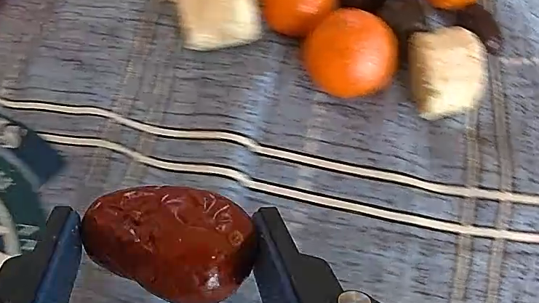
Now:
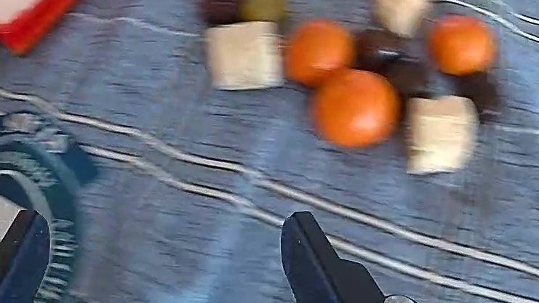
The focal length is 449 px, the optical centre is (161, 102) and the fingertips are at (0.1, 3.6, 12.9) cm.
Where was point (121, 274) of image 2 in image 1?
[109, 280]
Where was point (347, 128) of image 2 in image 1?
[346, 75]
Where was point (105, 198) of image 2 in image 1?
[73, 191]
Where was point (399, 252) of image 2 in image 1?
[423, 207]
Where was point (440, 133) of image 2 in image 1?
[451, 69]
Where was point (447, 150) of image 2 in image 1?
[460, 88]
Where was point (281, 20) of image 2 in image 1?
out of view
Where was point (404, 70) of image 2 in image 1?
[396, 6]
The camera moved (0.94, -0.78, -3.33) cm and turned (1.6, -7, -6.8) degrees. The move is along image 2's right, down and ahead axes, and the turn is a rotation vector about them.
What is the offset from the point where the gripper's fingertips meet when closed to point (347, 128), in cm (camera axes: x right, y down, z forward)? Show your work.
Match in image 1: (346, 75)
Lens distortion: significant, but it mostly cancels in the depth
Without the rotation = (346, 75) rotated by (-1.6, 7, 6.8) degrees = (415, 113)
Parallax in x = 415 - 347 = 68 px
Pixels from centre = 415 - 161 = 254 px
Depth = (focal length · move right - pixels from centre · move ahead) / parallax = (449 · 0.94 - 254 · (-3.33)) / 68 = (422.06 - (-845.82)) / 68 = 1267.88 / 68 = 18.6 cm
Right of the camera ≈ 8.3 cm
Down from the camera ≈ 1.1 cm
Offset = (right, down, depth) - fingertips = (8.3, 1.1, 18.6) - (0.1, 3.6, 12.9) = (8.2, -2.5, 5.7) cm
Is that point where the fingertips would close? no
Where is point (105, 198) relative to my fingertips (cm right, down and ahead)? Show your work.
Match in image 1: (73, 191)
Lens distortion: too large to triangulate
Depth by eye ≈ 21.9 cm
Right of the camera = (x - centre x) · depth / focal length = (105 - 161) · 21.9 / 449 = -2.7 cm
Down from the camera = (y - centre y) · depth / focal length = (198 - 102) · 21.9 / 449 = 4.7 cm
Offset = (right, down, depth) - fingertips = (-2.7, 4.7, 21.9) - (0.1, 3.6, 12.9) = (-2.8, 1.1, 9.0) cm
Is that point where the fingertips would close? no
